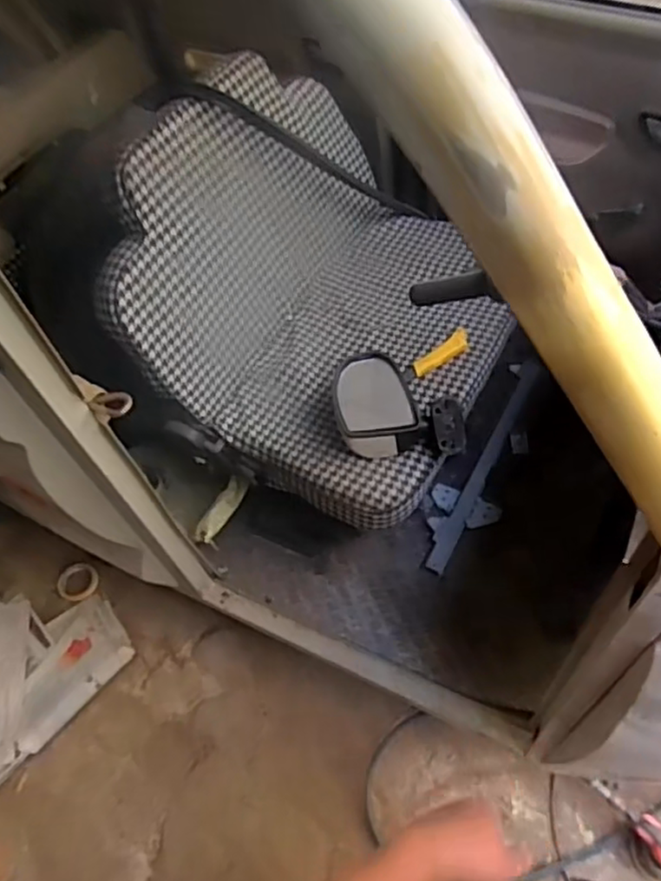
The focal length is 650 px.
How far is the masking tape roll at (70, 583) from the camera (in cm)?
166.4
